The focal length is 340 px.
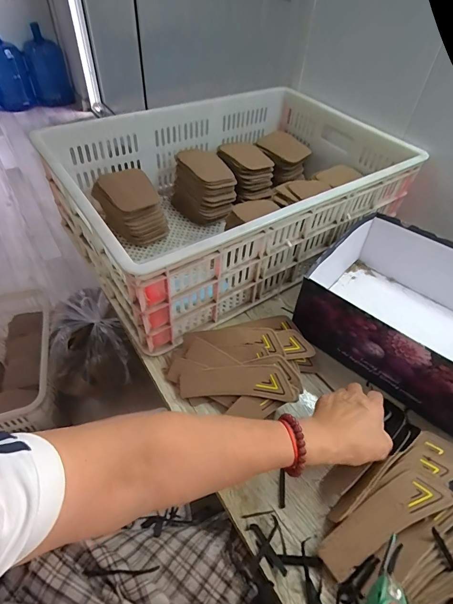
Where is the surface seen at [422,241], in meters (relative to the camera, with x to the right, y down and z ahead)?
(0.380, -0.118, 0.666)

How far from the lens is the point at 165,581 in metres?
0.363

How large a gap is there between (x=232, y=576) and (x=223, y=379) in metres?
0.217

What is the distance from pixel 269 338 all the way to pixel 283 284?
168 millimetres

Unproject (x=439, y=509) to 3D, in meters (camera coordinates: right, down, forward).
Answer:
(0.230, 0.224, 0.370)

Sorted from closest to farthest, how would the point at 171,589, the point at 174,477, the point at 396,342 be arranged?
1. the point at 174,477
2. the point at 171,589
3. the point at 396,342

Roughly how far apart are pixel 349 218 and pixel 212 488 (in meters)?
0.504

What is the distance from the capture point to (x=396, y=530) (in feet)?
1.196

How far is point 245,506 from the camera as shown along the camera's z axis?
15.76 inches

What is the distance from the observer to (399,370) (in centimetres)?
46.8

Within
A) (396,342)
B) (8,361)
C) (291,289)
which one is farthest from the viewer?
(8,361)

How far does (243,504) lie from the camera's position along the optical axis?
1.321 feet

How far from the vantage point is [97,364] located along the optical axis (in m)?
0.913

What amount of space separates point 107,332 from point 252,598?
0.706 metres

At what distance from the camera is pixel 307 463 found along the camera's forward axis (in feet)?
1.128

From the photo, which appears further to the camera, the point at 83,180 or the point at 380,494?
the point at 83,180

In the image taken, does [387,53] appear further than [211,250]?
Yes

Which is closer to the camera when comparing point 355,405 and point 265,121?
point 355,405

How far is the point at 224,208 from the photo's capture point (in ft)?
2.482

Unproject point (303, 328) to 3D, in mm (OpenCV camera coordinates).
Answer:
(124, 43, 556)

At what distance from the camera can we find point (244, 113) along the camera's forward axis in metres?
0.853

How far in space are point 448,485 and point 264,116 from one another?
86.4 centimetres

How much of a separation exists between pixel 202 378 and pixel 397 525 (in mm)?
281
